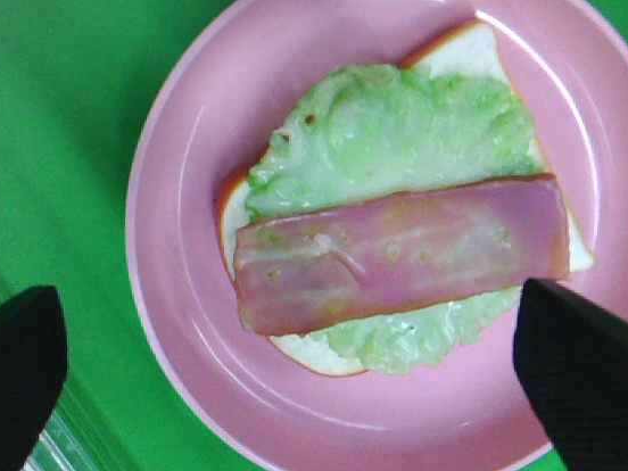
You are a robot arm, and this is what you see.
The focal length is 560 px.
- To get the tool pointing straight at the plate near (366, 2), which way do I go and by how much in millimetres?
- 31 mm right, 57 mm up
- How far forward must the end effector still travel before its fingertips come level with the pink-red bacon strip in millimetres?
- Approx. 81 mm
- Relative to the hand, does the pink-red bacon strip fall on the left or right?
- Right
